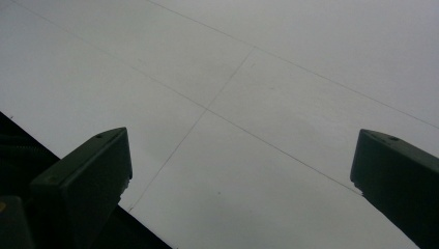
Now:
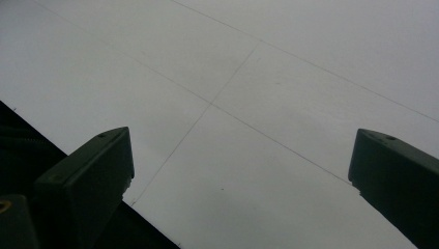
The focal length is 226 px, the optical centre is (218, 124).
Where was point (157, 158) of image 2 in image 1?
[154, 163]
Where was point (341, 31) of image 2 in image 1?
[332, 37]
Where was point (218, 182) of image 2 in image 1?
[215, 186]
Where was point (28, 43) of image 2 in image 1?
[25, 51]
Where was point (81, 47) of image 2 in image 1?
[78, 54]
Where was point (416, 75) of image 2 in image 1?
[406, 79]
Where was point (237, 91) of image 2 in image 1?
[233, 97]
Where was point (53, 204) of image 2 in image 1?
[52, 207]
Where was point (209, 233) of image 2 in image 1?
[207, 238]
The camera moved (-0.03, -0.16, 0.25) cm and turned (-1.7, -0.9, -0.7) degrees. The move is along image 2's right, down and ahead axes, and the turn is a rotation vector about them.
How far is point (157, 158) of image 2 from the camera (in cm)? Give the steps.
In image 1: (154, 163)
Lens distortion: small
Without the rotation = (154, 163) rotated by (1.7, 0.9, 0.7) degrees = (158, 155)
Shift in y = 155 − 158 = -3 px, too small to triangulate
Depth ≈ 19.2 cm
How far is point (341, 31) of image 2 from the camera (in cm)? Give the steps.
In image 1: (332, 37)
Lens distortion: small
Without the rotation = (332, 37) rotated by (1.7, 0.9, 0.7) degrees = (339, 30)
Shift in x = 339 − 341 = -2 px, too small to triangulate
Depth ≈ 24.4 cm
